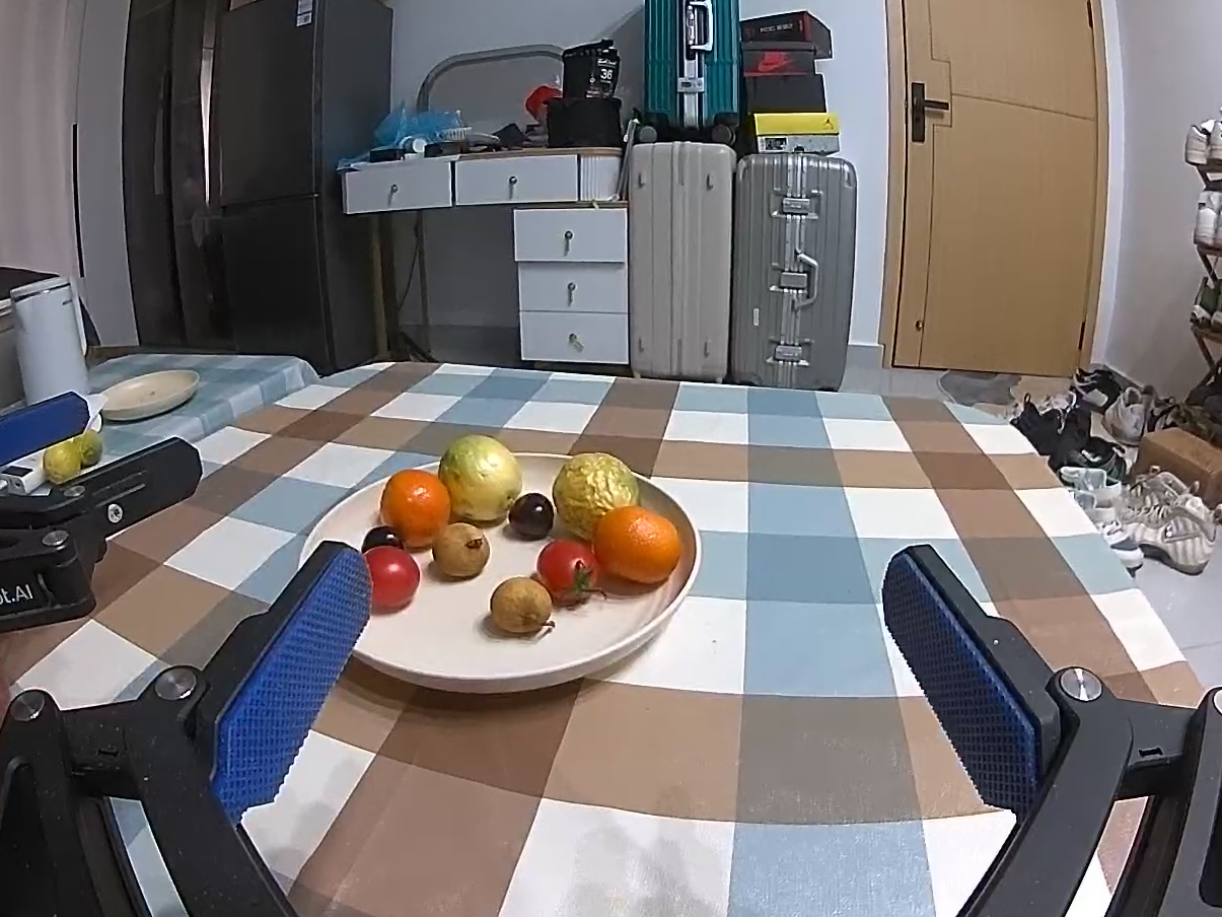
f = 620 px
### Test: the tangerine near (x=635, y=545) width greater than 0.055 m?
A) Yes B) No
B) No

### Work out how far the plate near (x=443, y=641) is from the camera's viewpoint.
A) 0.16 m B) 0.07 m C) 0.25 m D) 0.10 m
C) 0.25 m

### How far off is the tangerine near (x=635, y=545) from whoever took this picture?
A) 0.28 m B) 0.57 m
A) 0.28 m

